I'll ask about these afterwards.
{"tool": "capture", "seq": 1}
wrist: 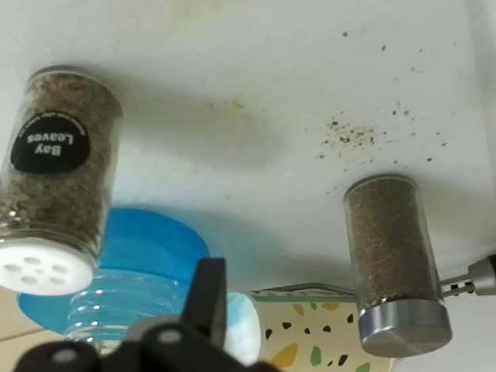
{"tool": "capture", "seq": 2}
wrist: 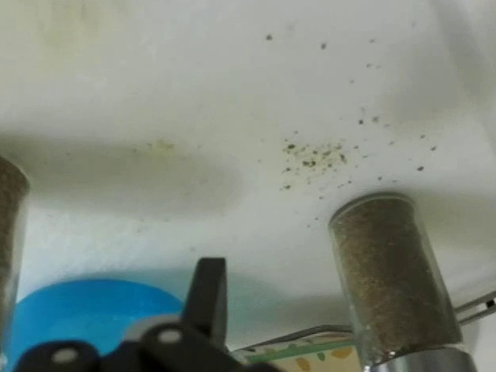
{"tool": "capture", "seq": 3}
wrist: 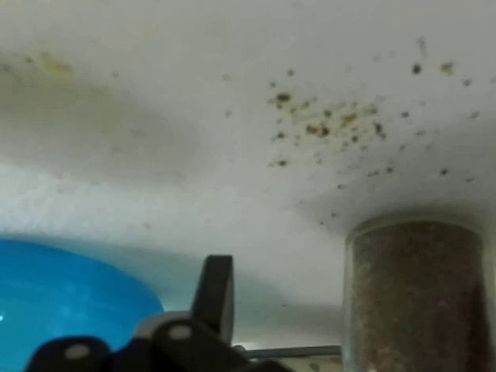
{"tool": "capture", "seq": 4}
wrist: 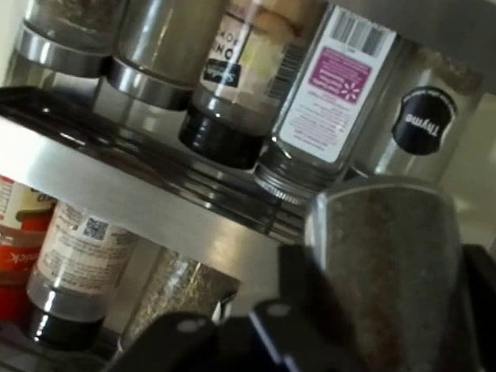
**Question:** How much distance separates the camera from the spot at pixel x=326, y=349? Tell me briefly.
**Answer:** 10.1 cm, roughly.

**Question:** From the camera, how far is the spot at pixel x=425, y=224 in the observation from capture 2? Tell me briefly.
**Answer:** Looks like 28.5 cm.

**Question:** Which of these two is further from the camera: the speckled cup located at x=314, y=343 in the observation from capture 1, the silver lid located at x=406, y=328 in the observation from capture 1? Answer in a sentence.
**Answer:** The speckled cup is the farther one.

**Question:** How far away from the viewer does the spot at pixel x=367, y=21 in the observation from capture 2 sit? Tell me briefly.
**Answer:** 18.7 cm from the camera.

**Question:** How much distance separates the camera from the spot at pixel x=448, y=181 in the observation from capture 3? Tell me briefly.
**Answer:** Maybe 14.5 cm.

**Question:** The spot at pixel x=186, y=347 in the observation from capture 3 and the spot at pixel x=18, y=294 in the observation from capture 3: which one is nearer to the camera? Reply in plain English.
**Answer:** The spot at pixel x=186, y=347 in the observation from capture 3, I think.

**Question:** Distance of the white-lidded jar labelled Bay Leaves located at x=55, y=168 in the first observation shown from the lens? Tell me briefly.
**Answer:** 22.0 cm or so.

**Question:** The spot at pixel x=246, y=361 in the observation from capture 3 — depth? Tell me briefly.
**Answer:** Roughly 10.1 cm from the viewpoint.

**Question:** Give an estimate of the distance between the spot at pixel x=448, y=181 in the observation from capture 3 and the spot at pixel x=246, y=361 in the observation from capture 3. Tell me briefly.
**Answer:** About 7.5 cm.

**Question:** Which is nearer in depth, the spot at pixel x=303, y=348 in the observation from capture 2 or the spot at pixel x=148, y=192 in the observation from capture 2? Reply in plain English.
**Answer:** Looks like the spot at pixel x=148, y=192 in the observation from capture 2.

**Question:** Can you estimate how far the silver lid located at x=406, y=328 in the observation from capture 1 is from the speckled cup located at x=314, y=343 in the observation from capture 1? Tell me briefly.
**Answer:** 9.9 cm or so.

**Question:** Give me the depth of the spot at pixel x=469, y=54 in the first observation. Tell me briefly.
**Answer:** About 25.1 cm.

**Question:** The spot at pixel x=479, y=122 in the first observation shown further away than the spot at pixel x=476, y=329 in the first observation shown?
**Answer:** no

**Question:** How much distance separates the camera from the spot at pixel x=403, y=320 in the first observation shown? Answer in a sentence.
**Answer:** The depth is 26.8 cm.

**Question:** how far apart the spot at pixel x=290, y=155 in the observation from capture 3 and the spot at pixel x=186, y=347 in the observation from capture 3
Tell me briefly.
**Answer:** Roughly 5.5 cm.

